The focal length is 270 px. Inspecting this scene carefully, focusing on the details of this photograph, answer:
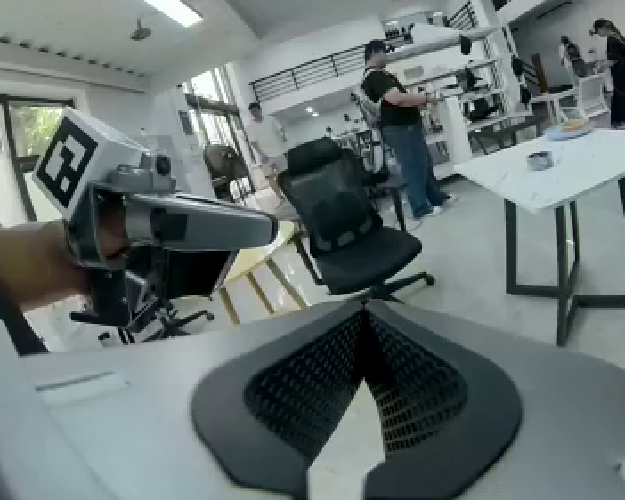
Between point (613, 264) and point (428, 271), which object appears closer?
point (613, 264)

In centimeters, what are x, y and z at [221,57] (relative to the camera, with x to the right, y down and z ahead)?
(-140.9, -256.4, 313.4)

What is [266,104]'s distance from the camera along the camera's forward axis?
4.658 meters

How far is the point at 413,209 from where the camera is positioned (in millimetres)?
2502

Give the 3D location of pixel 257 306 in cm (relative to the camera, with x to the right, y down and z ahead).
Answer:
(-47.4, 49.3, 241.6)

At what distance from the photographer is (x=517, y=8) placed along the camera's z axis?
3089mm

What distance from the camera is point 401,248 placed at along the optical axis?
4.242 ft

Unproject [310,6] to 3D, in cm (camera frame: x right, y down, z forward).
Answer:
(-17.8, -312.7, 261.7)

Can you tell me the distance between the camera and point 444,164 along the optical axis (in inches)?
129.86

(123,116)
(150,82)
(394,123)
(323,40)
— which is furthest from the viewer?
(323,40)

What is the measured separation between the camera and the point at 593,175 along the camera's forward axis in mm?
472

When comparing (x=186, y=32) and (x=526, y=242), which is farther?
(x=186, y=32)

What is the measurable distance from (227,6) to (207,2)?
13.42 inches

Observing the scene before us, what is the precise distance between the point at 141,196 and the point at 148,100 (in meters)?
4.616

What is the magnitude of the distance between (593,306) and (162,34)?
440.8 centimetres

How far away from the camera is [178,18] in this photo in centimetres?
171.1

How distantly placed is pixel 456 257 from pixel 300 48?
4.714 meters

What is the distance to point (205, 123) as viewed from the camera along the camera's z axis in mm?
5061

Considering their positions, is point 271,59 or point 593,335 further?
point 271,59

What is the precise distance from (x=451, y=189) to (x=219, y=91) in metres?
4.829

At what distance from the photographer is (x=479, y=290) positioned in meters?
1.360

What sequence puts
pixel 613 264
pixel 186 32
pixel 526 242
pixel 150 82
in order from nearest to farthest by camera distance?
1. pixel 613 264
2. pixel 526 242
3. pixel 186 32
4. pixel 150 82

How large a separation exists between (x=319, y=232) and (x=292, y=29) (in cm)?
312.2
